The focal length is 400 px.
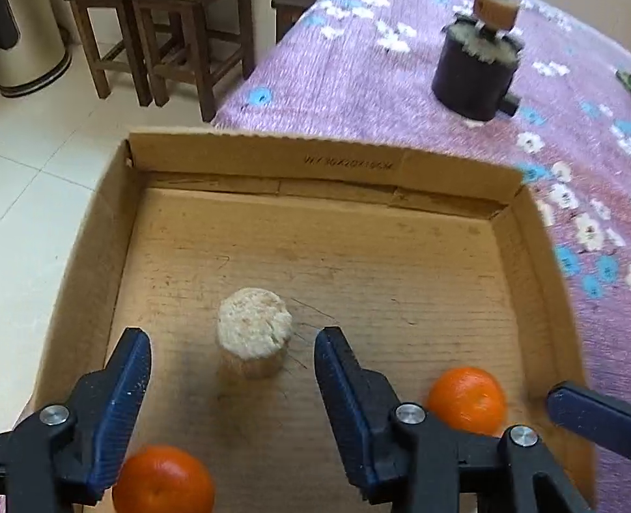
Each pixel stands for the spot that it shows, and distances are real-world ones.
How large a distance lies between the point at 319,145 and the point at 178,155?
6.2cm

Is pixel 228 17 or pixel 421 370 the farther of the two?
pixel 228 17

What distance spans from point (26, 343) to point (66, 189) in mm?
528

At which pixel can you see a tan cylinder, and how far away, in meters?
(255, 338), 0.127 meters

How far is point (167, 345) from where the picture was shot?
150 mm

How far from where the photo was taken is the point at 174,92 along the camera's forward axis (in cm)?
137.4

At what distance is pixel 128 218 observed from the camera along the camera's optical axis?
0.166 metres

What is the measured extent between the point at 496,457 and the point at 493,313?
0.408 feet

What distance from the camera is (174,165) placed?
0.170 meters

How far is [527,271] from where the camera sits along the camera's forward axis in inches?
7.43

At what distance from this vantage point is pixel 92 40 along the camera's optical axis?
1.099 metres

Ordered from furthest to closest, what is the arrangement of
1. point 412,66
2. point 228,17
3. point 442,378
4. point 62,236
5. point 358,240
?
point 228,17 > point 62,236 > point 412,66 > point 358,240 > point 442,378

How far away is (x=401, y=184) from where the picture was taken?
7.57 inches

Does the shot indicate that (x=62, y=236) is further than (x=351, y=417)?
Yes

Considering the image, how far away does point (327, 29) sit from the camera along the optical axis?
11.84 inches

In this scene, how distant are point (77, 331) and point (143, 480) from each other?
0.058 metres

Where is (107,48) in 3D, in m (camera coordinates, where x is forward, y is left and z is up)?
(1.275, 0.790, 0.828)

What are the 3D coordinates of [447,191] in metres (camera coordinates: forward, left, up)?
(0.197, -0.069, 0.032)
